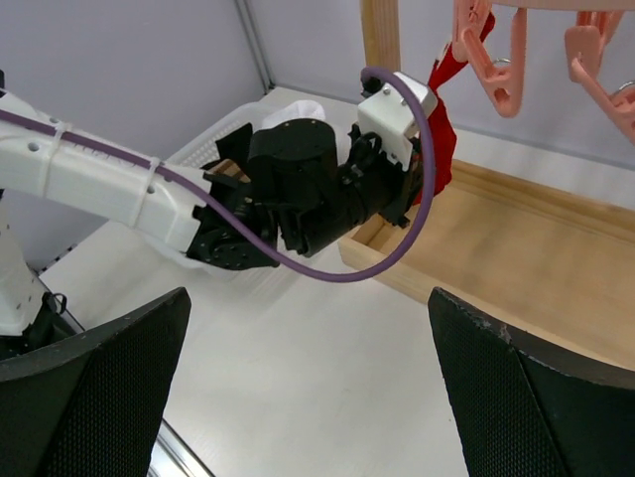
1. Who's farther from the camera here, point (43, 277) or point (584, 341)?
Point (43, 277).
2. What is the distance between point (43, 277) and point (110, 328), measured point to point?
0.782 metres.
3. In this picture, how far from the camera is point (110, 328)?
0.102 metres.
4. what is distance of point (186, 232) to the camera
0.330 metres.
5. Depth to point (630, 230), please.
0.505 metres.
